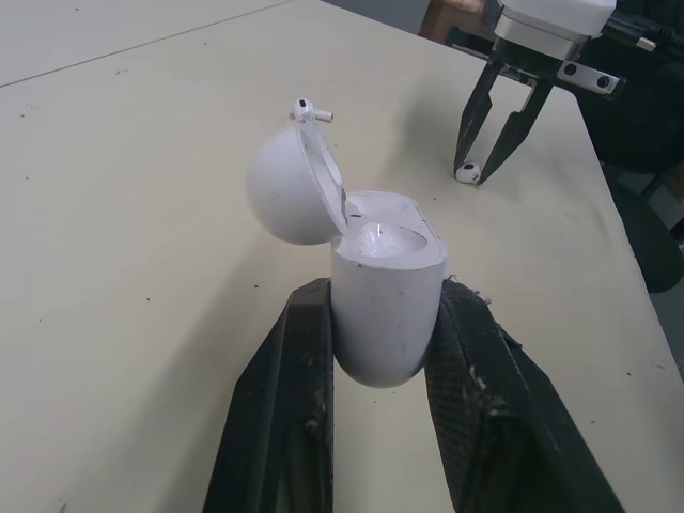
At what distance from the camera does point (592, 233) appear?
approx. 0.311 m
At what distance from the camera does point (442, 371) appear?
approx. 0.072 m
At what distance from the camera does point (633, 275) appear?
approx. 0.280 m
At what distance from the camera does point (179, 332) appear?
approx. 0.158 m
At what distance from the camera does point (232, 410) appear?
approx. 0.062 m
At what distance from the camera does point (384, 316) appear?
approx. 0.071 m
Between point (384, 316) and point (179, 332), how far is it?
approx. 0.113 m
